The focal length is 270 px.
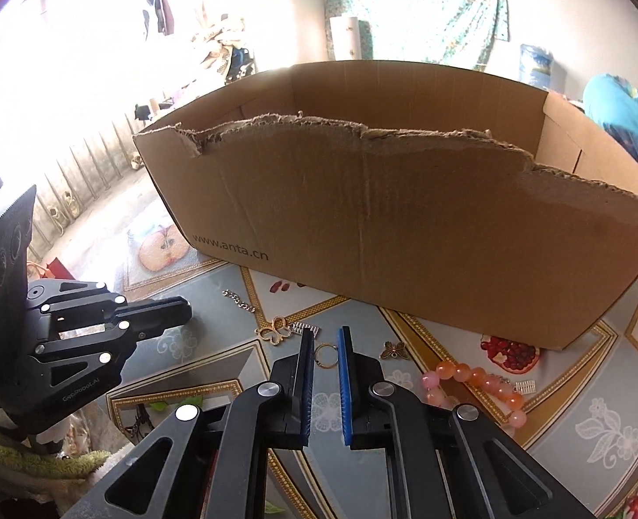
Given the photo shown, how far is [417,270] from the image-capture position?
0.372 ft

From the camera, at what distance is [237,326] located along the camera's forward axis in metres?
0.16

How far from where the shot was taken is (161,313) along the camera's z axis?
0.14 metres

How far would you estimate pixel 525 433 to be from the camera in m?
0.08

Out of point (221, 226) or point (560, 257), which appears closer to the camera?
point (560, 257)

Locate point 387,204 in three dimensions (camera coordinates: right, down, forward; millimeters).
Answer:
(25, -20, 95)

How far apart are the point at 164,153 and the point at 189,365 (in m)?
0.13

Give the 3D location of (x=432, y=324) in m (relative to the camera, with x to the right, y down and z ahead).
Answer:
(0.063, 0.036, 0.138)

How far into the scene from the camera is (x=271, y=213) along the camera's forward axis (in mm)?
129

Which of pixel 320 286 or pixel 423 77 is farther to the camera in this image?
pixel 423 77

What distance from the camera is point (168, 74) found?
5.159 ft

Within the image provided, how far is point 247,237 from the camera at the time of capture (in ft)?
0.51

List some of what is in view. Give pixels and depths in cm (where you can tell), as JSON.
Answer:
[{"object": "small silver tag", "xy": [525, 386], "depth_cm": 10.0}, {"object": "small silver ridged charm", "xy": [314, 330]}]

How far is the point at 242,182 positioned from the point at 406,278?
0.09 m

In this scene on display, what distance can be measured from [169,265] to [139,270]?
3.8 centimetres

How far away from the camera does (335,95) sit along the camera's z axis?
0.27 meters

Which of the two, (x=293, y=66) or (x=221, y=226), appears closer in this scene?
(x=221, y=226)
